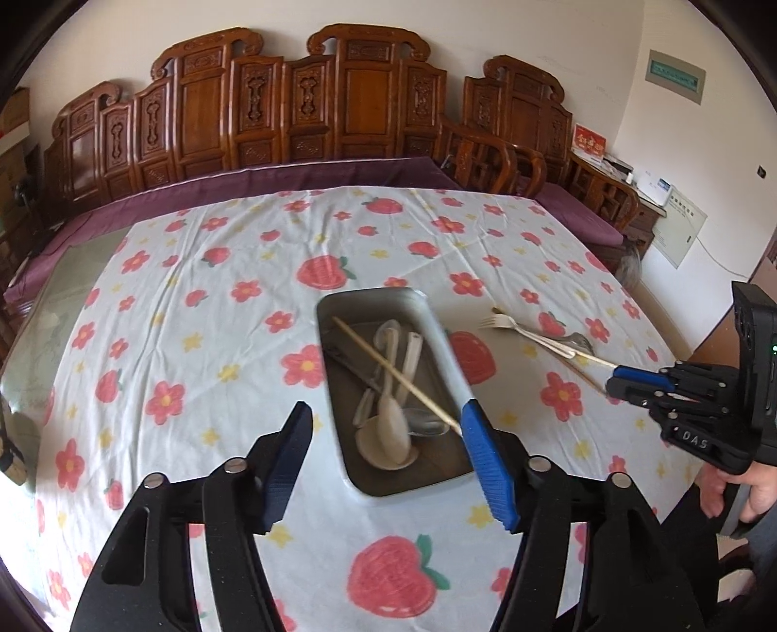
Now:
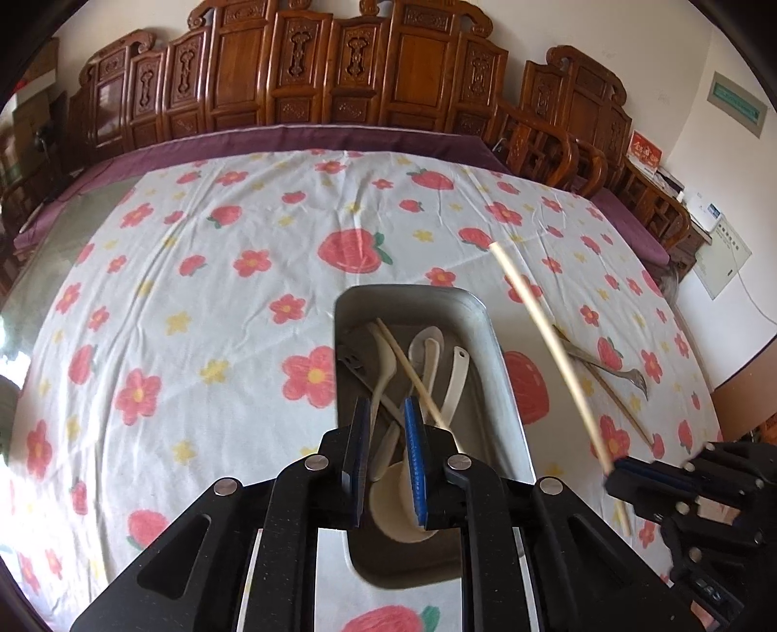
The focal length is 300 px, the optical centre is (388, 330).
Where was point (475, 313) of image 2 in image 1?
[420, 303]
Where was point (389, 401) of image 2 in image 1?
[363, 375]
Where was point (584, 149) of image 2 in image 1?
[523, 153]
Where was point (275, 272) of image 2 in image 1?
[265, 296]
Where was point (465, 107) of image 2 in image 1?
[412, 130]
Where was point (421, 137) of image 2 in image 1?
[374, 165]
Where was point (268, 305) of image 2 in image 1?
[264, 320]
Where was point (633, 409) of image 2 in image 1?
[580, 365]
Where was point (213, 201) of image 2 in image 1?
[203, 244]
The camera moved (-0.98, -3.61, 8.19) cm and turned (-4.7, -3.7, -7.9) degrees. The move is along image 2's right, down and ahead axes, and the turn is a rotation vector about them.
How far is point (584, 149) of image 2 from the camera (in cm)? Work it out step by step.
Match in image 1: (523, 153)
Lens distortion: too large to triangulate
Depth by eye ≈ 63.5 cm
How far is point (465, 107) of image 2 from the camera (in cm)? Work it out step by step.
Match in image 1: (412, 130)
Lens distortion: too large to triangulate
Depth by eye ≈ 91.8 cm
